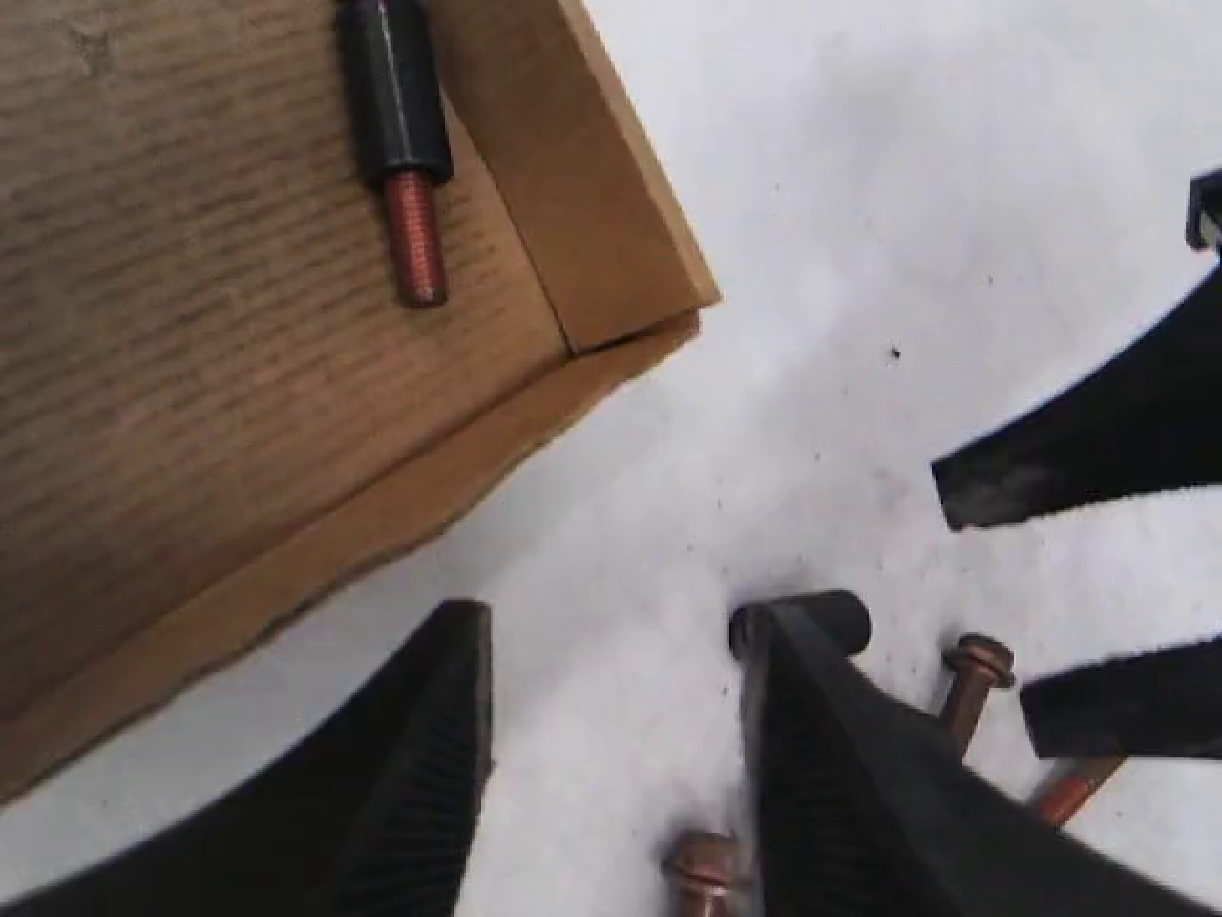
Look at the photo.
Which way does the rust-coloured bolt at (982, 660) slide in the picture if it's pulled toward the copper bolt at (409, 190), right or left? left
If the copper bolt at (409, 190) is struck on the side facing away from the rust-coloured bolt at (982, 660), which way does it get knocked from the camera's view, right or left? right
If an object sitting exactly at the photo's centre swapped places with the cardboard box at (235, 425), which way would the cardboard box at (235, 425) move, left or right? right
Reading the photo left to right like a line of English text, do you come to the cardboard box at (235, 425) after or before the photo's centre? before
